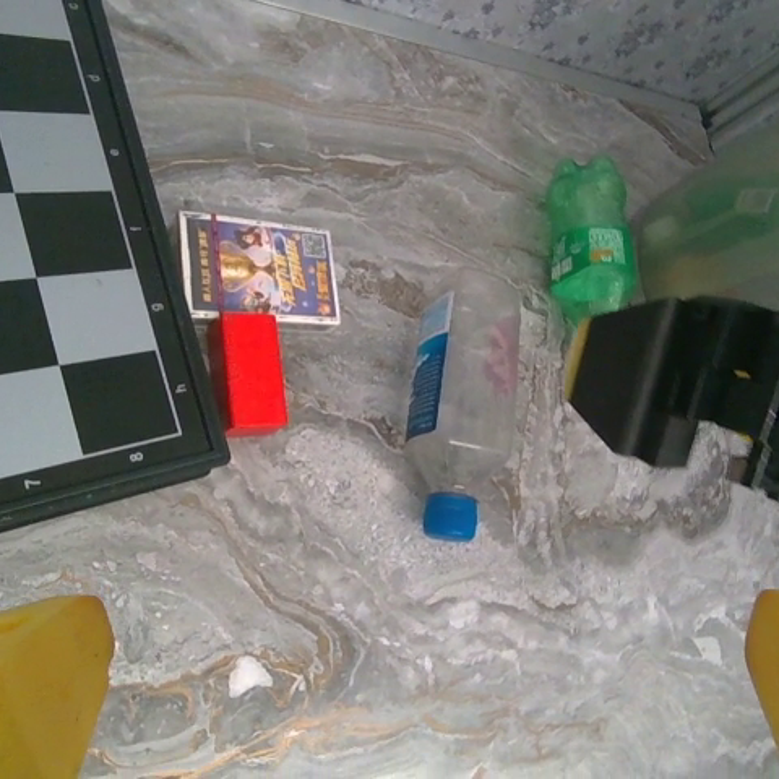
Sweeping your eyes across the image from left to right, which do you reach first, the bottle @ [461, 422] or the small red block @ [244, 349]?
The small red block

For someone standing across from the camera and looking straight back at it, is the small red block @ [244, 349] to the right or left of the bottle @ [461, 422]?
Right

